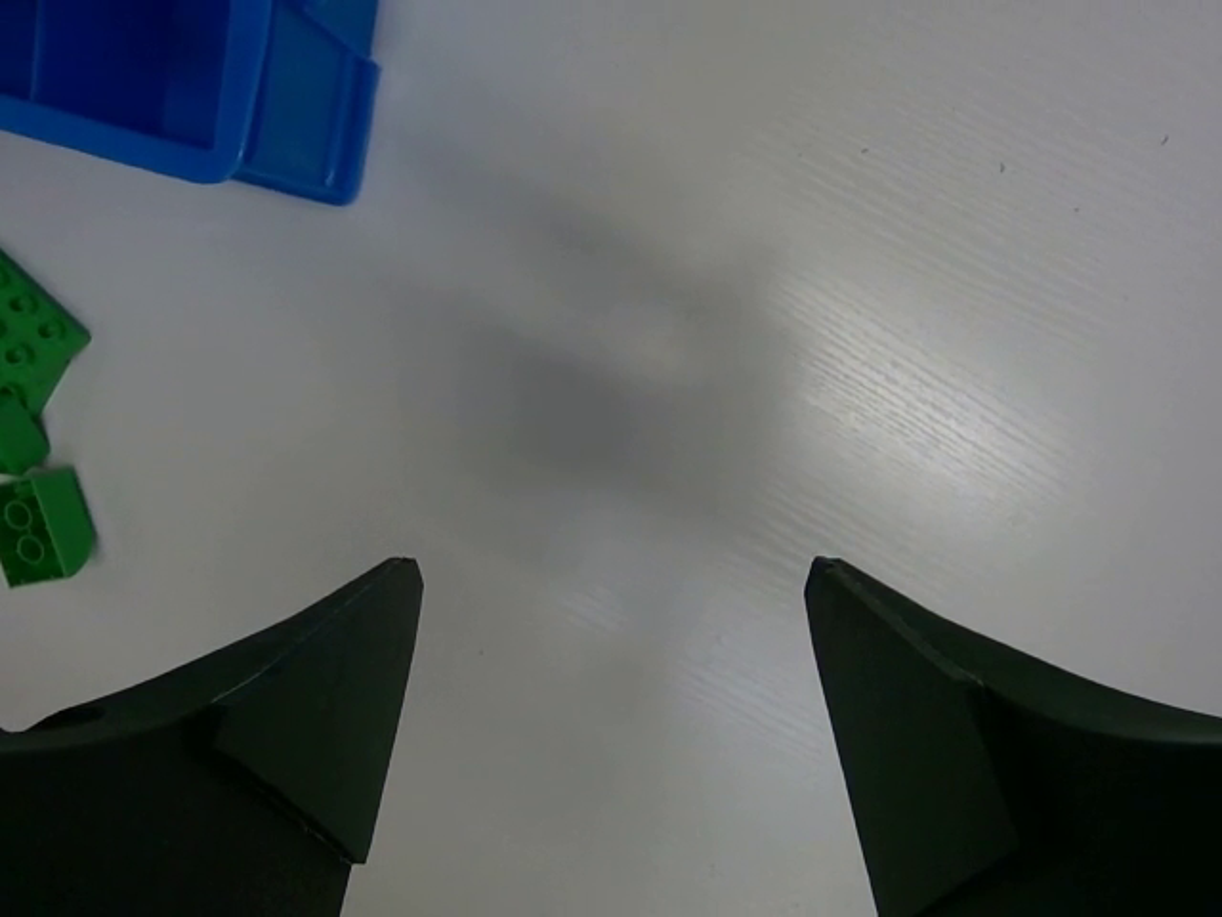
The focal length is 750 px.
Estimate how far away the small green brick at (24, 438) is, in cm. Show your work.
Real span ≈ 2.9 cm
Edge pixels: (24, 407), (24, 472)
Span in pixels = 472 − 407 = 65 px
Depth = focal length × real span ÷ span in pixels = 750 × 2.9 ÷ 65 = 33.5 cm
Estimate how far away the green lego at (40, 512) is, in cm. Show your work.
Real span ≈ 4.9 cm
Edge pixels: (34, 473), (52, 579)
Span in pixels = √((52 − 34)² + (579 − 473)²) = 108 px
Depth = focal length × real span ÷ span in pixels = 750 × 4.9 ÷ 108 = 34.0 cm
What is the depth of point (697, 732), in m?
0.33
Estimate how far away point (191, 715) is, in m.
0.07
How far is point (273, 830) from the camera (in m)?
0.09
